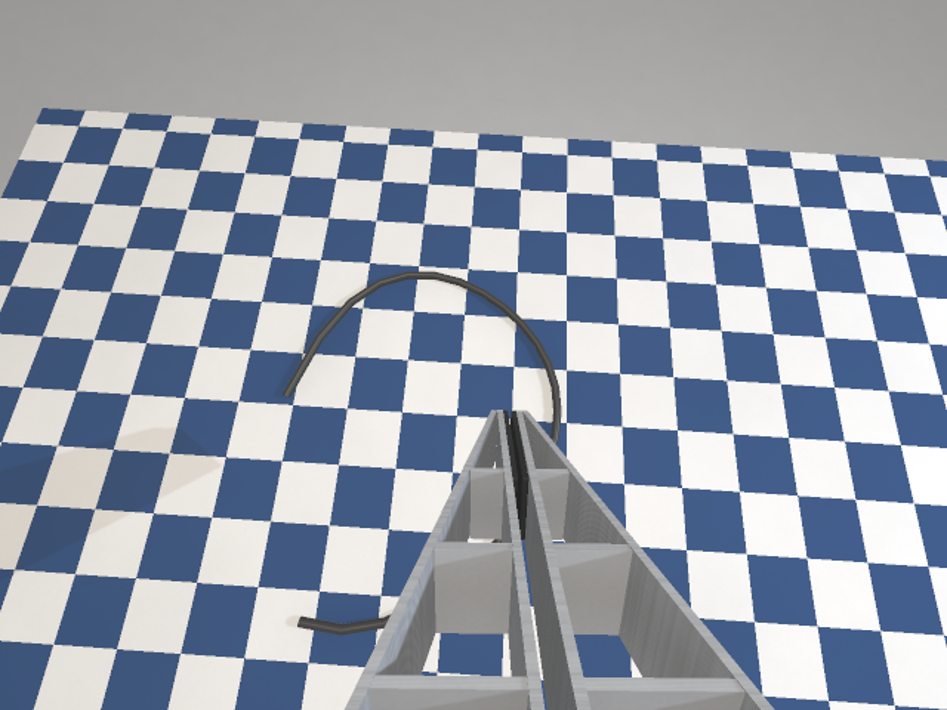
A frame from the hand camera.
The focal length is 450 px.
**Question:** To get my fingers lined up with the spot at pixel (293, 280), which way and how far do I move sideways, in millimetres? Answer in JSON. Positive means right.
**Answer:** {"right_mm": -96}

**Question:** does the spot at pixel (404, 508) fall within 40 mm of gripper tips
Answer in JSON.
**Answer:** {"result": false}

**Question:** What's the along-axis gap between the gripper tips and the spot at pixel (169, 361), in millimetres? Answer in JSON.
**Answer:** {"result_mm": 84}

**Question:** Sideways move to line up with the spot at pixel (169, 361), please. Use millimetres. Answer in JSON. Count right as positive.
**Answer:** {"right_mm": -147}

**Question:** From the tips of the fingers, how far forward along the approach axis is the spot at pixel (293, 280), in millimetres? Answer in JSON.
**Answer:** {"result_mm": 110}

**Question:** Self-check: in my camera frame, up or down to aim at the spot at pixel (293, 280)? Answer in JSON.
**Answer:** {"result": "up"}

